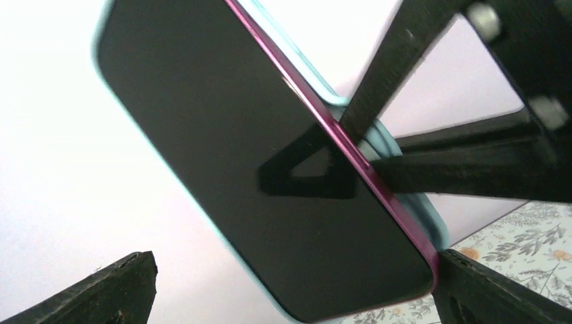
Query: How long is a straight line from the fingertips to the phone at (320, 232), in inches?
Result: Looks like 0.6in.
